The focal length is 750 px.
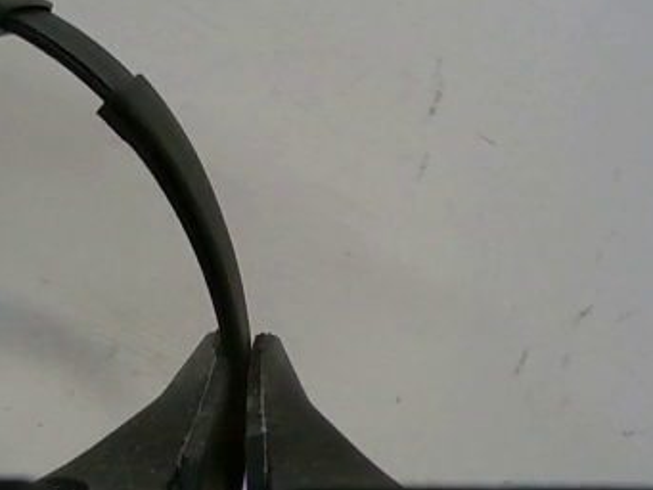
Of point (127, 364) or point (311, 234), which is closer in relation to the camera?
point (127, 364)

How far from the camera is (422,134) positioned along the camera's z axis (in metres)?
0.373

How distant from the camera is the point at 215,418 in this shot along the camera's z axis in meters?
0.100

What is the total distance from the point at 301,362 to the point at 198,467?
0.801 feet

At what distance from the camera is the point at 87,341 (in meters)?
0.298

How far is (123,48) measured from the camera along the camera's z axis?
33.6cm

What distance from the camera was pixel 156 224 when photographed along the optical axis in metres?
0.320

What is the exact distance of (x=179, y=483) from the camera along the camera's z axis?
76 mm

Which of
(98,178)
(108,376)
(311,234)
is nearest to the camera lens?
(108,376)

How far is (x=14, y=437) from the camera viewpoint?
28.0 centimetres

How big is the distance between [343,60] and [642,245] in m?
0.181

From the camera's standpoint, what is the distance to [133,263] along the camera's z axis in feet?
1.024

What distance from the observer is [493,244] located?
1.210 feet

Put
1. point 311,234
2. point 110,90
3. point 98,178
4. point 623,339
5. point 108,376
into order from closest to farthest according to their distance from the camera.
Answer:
1. point 110,90
2. point 108,376
3. point 98,178
4. point 311,234
5. point 623,339

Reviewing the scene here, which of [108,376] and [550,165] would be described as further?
[550,165]

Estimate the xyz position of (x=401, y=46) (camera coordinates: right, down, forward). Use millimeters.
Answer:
(37, -99, 383)

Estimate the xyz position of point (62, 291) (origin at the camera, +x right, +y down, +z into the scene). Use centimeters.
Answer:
(-10.8, 1.9, 30.0)

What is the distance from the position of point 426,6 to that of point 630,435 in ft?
0.773

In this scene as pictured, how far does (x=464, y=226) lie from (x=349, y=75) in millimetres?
92

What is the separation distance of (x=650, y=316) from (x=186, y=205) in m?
0.329

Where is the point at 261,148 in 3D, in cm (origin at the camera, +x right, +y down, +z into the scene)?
(-3.0, -4.4, 34.5)

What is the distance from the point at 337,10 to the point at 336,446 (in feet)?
1.048
